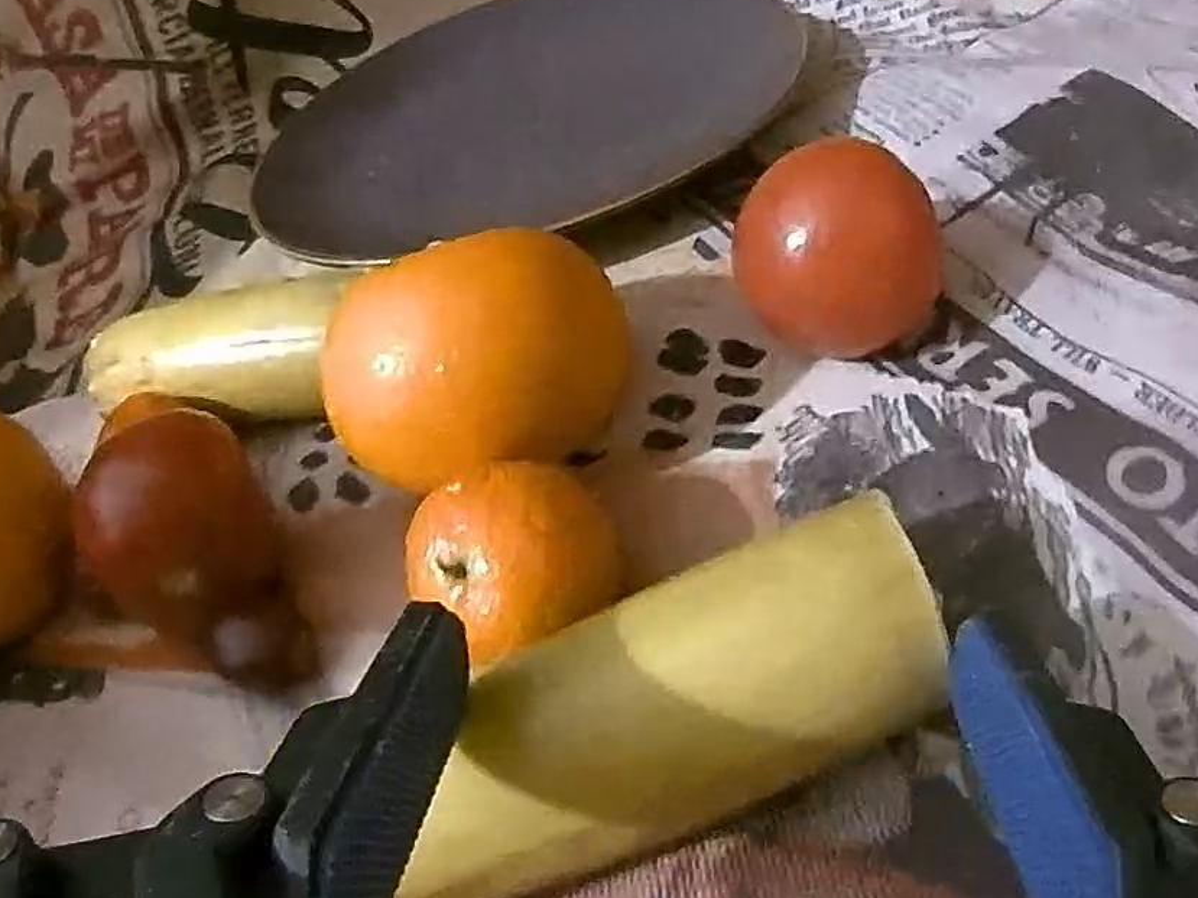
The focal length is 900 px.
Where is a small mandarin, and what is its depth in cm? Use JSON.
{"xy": [512, 553], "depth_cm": 13.7}
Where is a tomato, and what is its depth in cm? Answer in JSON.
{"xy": [837, 243], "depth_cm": 17.6}
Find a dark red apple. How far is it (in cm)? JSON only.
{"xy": [177, 524], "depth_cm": 15.3}
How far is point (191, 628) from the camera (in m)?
0.16
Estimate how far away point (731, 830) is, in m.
0.13
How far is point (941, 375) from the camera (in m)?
0.19
